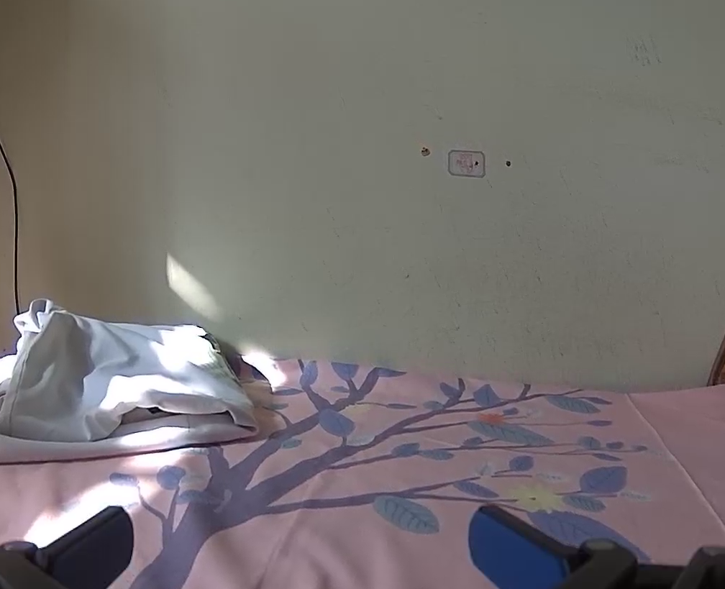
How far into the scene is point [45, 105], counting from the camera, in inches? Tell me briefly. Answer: Along the camera's viewing axis, point [45, 105] is 20.6in out.
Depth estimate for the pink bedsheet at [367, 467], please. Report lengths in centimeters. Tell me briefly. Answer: The distance between the lens and the pink bedsheet at [367, 467] is 32.1cm.
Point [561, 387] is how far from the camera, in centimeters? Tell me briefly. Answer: The z-distance from the camera to point [561, 387] is 49.5cm.
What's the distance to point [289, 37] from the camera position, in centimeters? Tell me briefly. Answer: In camera coordinates, point [289, 37] has a depth of 49.6cm.
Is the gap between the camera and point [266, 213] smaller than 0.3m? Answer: No.
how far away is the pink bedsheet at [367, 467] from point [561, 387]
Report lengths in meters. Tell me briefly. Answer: Measured point to point, point [561, 387] and the pink bedsheet at [367, 467] are 0.260m apart.
